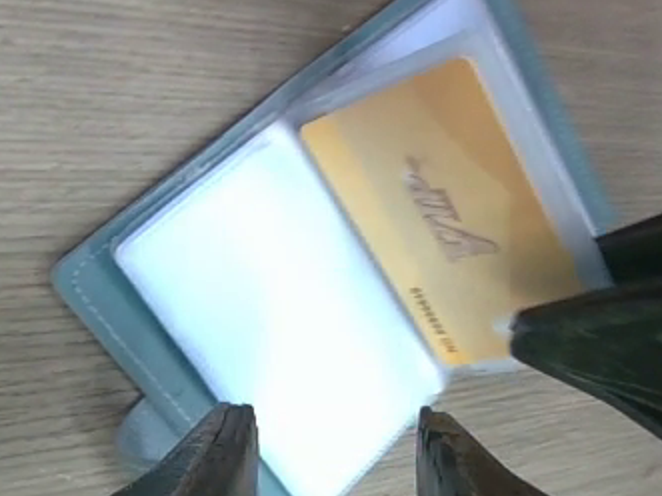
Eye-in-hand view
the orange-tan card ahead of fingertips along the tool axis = 6.5 cm.
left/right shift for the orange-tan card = Right: 3.7 cm.
